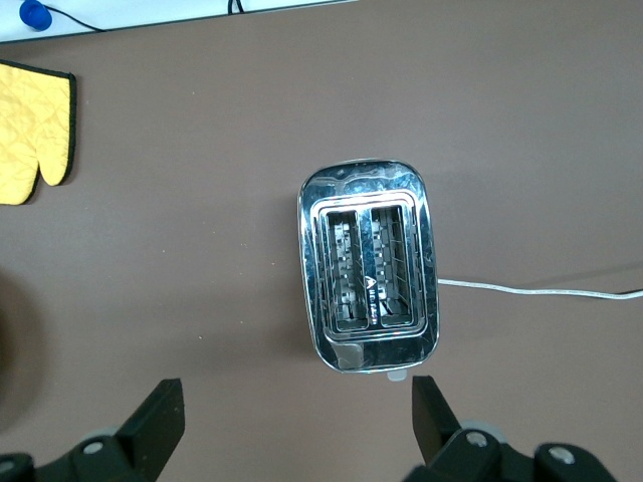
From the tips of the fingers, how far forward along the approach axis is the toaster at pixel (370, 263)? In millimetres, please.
About 287 mm
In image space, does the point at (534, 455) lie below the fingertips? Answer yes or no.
Yes
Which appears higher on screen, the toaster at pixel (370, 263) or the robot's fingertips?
The toaster at pixel (370, 263)
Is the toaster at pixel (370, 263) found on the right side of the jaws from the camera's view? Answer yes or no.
Yes
